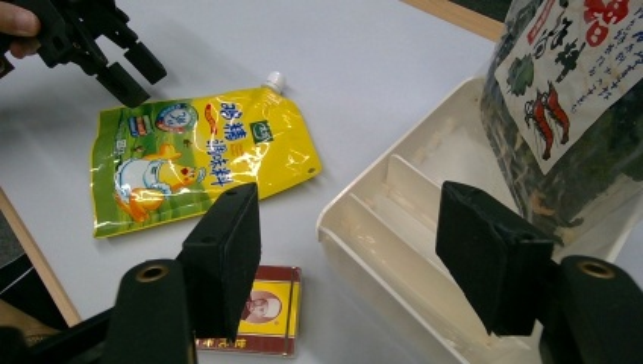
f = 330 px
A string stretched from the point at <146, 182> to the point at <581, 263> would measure 30.6 cm.
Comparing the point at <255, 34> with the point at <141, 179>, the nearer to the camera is the point at <141, 179>.
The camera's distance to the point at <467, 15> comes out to 46.3 cm.
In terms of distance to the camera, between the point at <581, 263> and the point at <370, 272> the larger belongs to the point at <370, 272>.
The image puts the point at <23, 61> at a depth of 41.9 cm.
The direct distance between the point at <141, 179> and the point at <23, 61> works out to 29.7 cm.
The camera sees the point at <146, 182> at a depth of 29.0 cm.
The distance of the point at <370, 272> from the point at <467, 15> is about 44.5 cm.
